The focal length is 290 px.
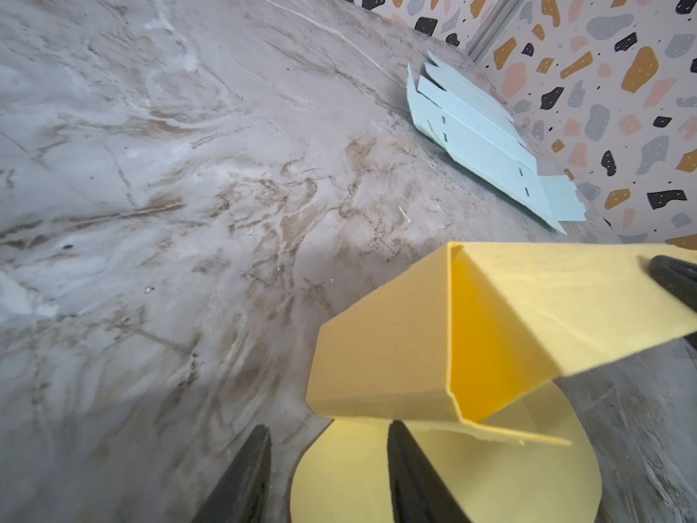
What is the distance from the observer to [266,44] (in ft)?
0.997

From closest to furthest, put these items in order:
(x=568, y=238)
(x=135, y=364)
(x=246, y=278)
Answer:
(x=135, y=364) → (x=246, y=278) → (x=568, y=238)

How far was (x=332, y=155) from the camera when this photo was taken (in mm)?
262

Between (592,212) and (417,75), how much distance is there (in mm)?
371

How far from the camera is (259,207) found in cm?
19.4

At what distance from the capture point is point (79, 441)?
0.099 m

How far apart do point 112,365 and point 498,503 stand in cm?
20.6

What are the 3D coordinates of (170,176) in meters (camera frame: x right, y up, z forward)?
(-0.108, 0.048, 0.173)

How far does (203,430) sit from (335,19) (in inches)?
19.51

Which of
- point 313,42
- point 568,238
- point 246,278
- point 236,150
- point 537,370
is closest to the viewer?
point 537,370

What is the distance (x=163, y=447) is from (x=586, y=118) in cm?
80.8

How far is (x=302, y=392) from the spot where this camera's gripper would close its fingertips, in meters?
0.059

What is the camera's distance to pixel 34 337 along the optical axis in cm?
10.7

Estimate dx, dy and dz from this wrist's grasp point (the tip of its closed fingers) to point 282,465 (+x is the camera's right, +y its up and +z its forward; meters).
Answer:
(-0.022, -0.031, 0.036)

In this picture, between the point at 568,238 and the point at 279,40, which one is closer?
the point at 279,40

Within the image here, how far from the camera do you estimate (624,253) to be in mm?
131

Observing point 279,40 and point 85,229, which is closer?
point 85,229

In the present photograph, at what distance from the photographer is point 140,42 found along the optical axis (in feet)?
0.714

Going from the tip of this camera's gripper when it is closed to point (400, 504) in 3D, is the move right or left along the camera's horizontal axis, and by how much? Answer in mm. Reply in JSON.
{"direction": "right", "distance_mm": 21}

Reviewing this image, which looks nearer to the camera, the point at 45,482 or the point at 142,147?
the point at 45,482

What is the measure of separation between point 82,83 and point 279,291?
172 millimetres

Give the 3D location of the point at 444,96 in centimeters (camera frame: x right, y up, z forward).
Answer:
(14.1, 22.7, 45.9)

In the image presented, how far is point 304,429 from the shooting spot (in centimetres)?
13.9

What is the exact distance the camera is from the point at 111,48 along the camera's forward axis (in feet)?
0.660

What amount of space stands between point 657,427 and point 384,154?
0.358 m

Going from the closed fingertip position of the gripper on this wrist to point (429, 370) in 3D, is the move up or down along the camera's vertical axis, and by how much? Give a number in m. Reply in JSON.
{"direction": "up", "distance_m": 0.027}

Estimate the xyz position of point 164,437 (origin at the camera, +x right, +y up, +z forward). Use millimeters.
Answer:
(-75, -67, 111)
